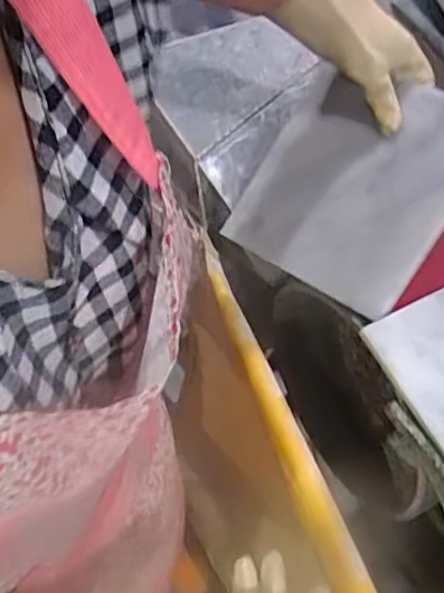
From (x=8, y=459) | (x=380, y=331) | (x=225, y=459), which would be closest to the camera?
(x=8, y=459)

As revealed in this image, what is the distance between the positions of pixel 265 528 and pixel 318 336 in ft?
0.849

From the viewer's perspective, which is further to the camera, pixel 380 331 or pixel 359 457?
pixel 359 457

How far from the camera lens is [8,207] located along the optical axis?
24.5 cm

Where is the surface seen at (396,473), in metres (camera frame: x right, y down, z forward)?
(0.205, 0.209, 0.727)

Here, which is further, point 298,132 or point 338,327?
point 338,327

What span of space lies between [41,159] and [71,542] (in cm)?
29.8

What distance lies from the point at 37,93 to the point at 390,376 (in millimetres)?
370

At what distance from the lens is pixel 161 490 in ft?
2.071

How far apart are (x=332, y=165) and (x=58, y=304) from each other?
1.349ft

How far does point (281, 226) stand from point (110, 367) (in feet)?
1.063

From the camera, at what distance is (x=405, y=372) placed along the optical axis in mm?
512

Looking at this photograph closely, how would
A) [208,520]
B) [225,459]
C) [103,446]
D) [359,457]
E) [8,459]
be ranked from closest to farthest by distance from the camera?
[8,459] < [103,446] < [359,457] < [225,459] < [208,520]

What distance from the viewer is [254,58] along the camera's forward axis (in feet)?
2.619

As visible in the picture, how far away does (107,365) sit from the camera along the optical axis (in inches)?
13.10

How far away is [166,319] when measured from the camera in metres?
0.261

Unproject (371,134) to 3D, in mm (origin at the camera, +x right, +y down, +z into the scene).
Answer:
(136, -143, 601)

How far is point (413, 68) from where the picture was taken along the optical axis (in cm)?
58.6

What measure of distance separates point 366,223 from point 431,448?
209 mm

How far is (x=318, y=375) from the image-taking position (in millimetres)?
802

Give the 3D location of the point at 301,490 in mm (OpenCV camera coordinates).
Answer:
(71, 174, 555)

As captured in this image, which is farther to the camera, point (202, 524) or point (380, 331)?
point (202, 524)

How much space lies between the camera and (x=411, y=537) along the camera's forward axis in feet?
2.458
